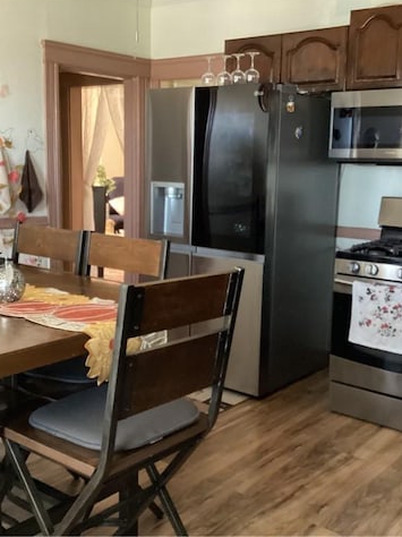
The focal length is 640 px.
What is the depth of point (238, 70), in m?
3.590
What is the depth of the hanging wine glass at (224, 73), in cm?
362.2
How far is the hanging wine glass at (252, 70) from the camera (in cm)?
364.3
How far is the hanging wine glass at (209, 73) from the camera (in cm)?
379.1
